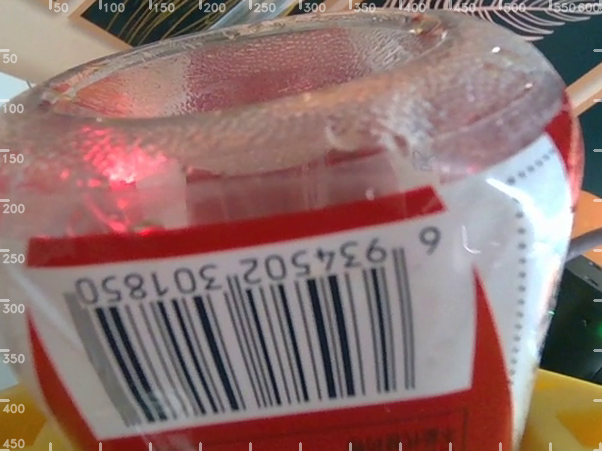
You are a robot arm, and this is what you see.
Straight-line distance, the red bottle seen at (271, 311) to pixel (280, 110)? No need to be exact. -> about 2 centimetres
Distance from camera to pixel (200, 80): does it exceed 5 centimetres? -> yes
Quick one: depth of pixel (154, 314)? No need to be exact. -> about 5 centimetres
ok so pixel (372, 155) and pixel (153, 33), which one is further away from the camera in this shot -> pixel (153, 33)
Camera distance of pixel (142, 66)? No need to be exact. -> about 11 centimetres
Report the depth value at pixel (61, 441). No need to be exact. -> about 6 centimetres
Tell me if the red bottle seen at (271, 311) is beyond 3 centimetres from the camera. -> yes
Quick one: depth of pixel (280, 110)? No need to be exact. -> about 6 centimetres
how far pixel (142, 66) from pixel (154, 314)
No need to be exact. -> about 8 centimetres
